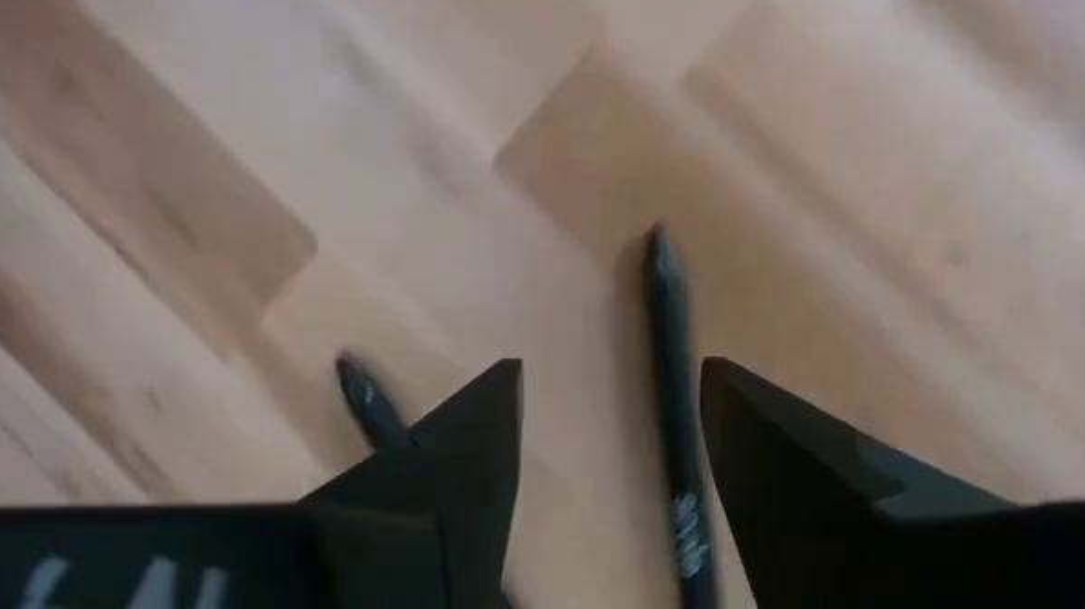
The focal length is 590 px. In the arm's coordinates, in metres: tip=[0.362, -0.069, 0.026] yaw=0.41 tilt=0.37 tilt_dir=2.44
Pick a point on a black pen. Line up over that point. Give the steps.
Black pen: at (665, 288)
Where the gripper would land: (629, 350)
Error right in the picture ≈ 0.009 m
Error up in the picture ≈ 0.017 m
Picture right, in the arm's axes = (cos(yaw), sin(yaw)) = (cos(0.41), sin(0.41)) = (0.917, 0.399)
Picture up, in the arm's axes = (-sin(yaw), cos(yaw)) = (-0.399, 0.917)
Move = error right × picture right + error up × picture up = 0.009 × (0.917, 0.399) + 0.017 × (-0.399, 0.917) = (0.001, 0.019) m
New position = tip + move = (0.362, -0.069) + (0.001, 0.019) = (0.363, -0.050) m
Distance to move = √(0.001² + 0.019²) = 0.019 m
Lined up before moving (within 0.02 m)? 0.019 < 0.02, so yes
